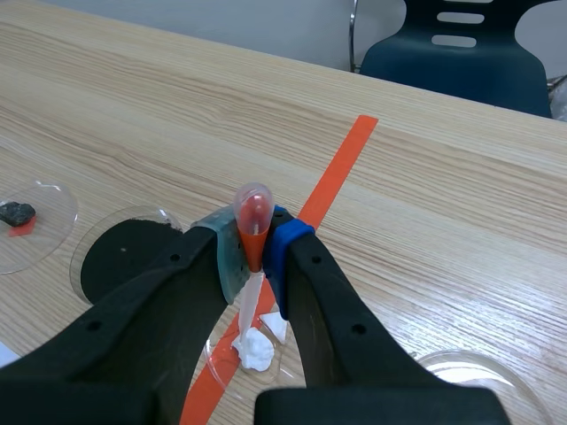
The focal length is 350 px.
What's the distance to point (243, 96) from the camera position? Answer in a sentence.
Point (243, 96) sits 37.9 centimetres from the camera.
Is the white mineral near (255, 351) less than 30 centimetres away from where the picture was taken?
Yes.
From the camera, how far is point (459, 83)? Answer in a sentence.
The depth of point (459, 83) is 80.8 centimetres.
